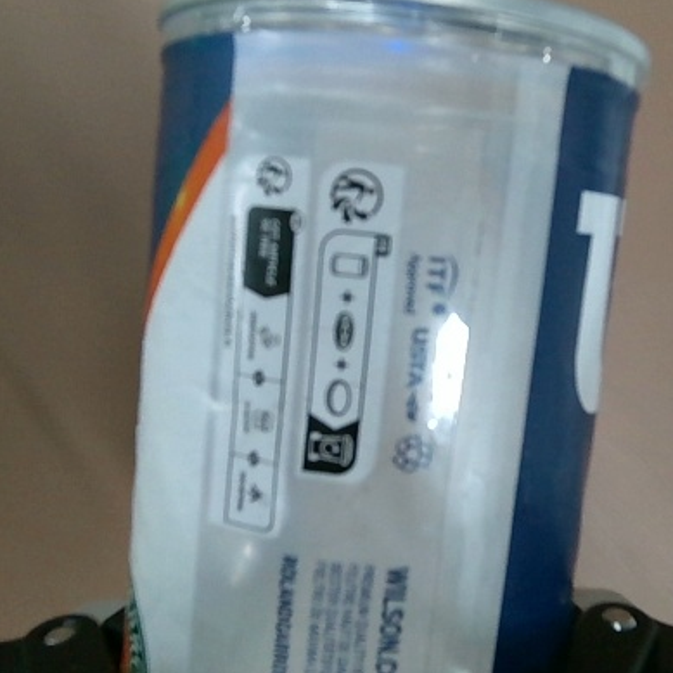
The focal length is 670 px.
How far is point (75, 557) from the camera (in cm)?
33.0
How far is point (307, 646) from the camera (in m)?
0.078
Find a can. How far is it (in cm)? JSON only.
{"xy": [391, 170], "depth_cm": 7.7}
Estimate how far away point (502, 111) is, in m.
0.079
